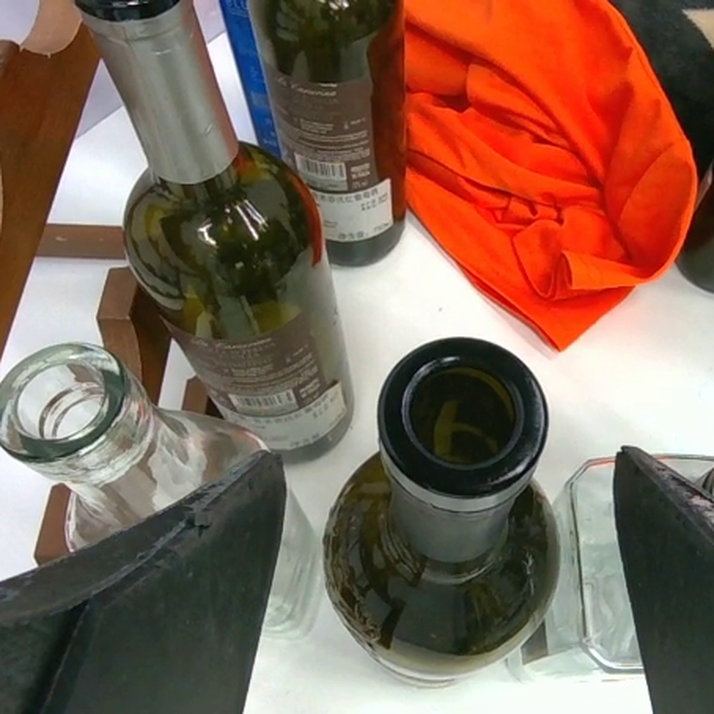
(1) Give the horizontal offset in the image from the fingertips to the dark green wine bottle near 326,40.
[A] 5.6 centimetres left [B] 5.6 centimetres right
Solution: [A] 5.6 centimetres left
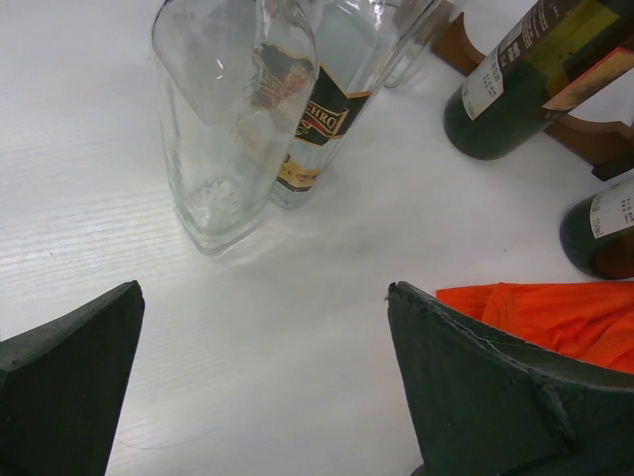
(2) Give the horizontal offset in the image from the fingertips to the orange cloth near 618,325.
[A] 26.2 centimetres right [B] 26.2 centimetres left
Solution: [A] 26.2 centimetres right
